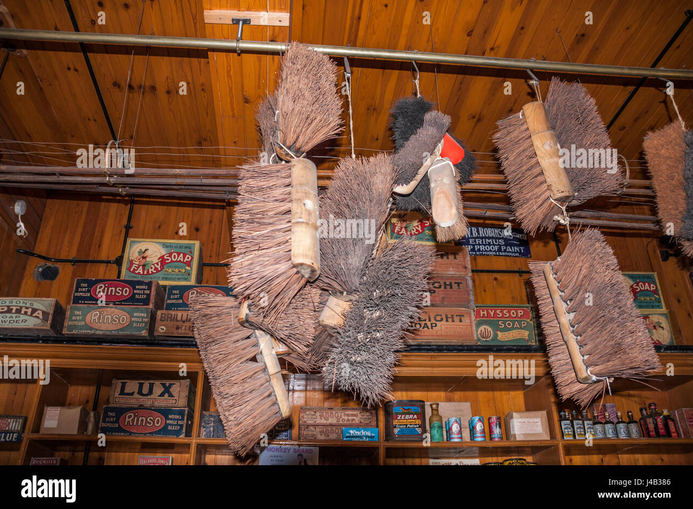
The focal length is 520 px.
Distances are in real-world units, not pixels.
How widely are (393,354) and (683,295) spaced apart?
130 inches

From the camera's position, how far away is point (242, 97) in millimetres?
3018

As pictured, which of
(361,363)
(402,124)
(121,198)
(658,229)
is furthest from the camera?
(121,198)

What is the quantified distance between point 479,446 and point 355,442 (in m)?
0.75

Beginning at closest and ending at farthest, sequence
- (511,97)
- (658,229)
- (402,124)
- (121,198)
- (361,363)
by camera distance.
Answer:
(361,363) → (402,124) → (658,229) → (511,97) → (121,198)

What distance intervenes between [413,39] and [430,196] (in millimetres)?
1380

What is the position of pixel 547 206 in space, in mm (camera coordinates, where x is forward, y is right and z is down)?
(2157, 833, -198)

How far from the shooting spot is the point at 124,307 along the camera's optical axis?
314 cm

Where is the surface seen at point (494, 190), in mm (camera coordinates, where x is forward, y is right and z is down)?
(3025, 862, -375)

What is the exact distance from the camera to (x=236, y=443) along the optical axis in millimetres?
1903

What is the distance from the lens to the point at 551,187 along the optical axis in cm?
212

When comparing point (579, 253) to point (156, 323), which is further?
point (156, 323)

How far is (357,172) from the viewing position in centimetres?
195

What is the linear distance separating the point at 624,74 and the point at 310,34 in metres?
1.65

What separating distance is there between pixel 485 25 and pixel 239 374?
2399 mm

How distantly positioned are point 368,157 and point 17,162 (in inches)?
101

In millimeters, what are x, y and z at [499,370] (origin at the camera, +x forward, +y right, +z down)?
(3327, 983, 745)

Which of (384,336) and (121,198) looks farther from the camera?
(121,198)

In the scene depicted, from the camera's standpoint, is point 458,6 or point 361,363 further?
point 458,6

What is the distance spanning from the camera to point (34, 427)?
3.00 metres

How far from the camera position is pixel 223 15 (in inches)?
102

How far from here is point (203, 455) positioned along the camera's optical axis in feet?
10.3

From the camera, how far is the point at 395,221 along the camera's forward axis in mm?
3704
